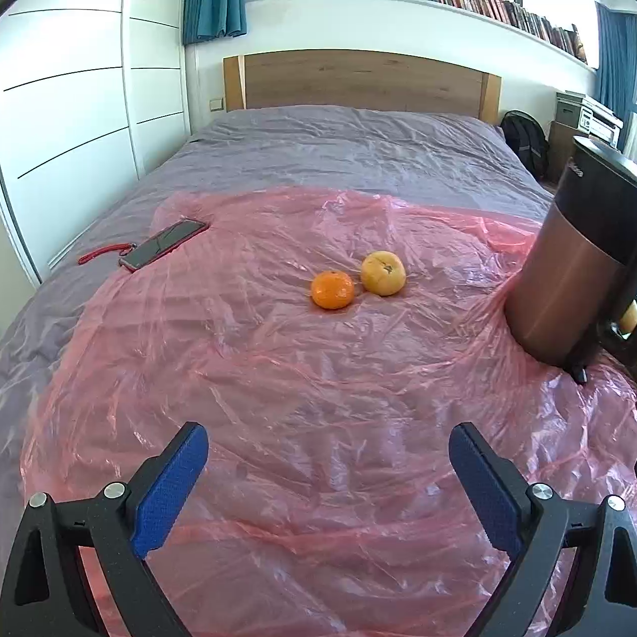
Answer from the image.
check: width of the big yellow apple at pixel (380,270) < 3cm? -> no
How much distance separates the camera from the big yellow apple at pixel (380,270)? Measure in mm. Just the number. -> 320
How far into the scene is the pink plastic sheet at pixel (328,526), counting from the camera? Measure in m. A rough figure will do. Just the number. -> 0.17
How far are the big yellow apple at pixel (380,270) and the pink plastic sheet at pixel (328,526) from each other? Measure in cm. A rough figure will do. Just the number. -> 25
